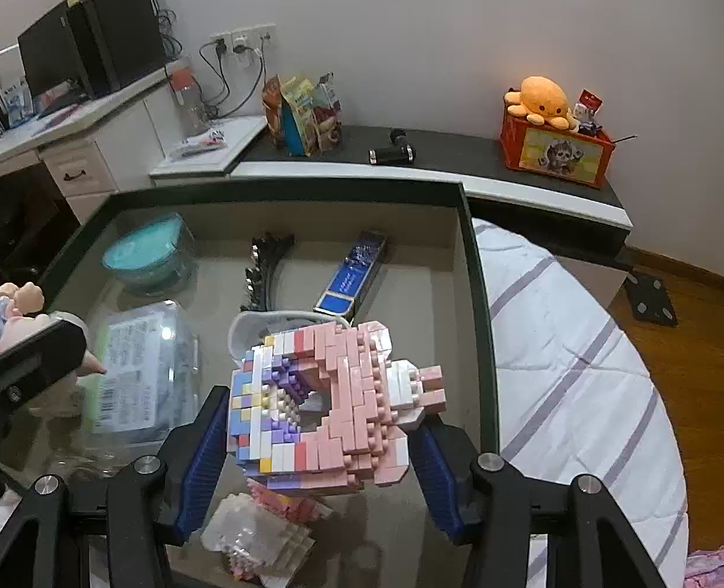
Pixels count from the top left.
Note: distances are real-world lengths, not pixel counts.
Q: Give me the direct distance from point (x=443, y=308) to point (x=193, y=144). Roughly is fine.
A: About 113 centimeters.
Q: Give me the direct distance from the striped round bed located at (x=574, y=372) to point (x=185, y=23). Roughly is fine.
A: About 143 centimeters.
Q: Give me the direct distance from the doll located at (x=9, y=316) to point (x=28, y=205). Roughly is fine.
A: About 234 centimeters.
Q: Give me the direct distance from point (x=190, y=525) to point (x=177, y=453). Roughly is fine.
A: About 2 centimeters.
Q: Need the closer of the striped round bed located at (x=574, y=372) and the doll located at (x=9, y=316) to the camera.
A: It's the doll.
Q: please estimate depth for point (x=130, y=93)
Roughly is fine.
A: Maybe 80 centimeters.
